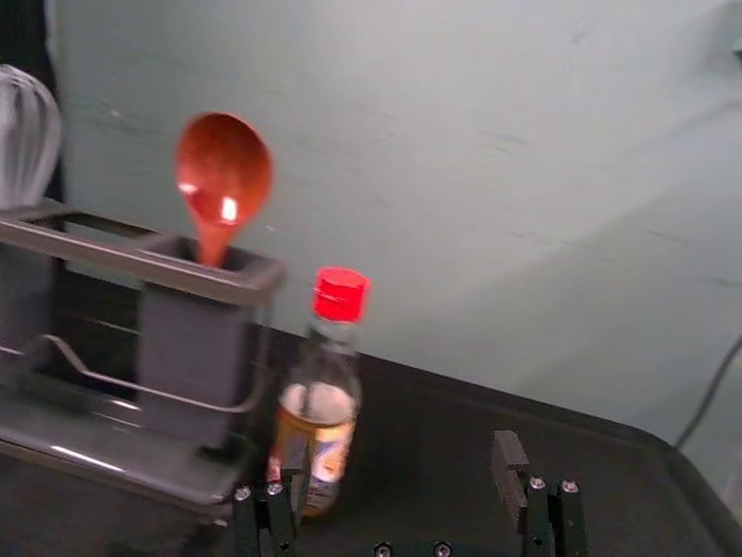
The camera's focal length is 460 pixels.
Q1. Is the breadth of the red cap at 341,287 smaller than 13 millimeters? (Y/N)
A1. N

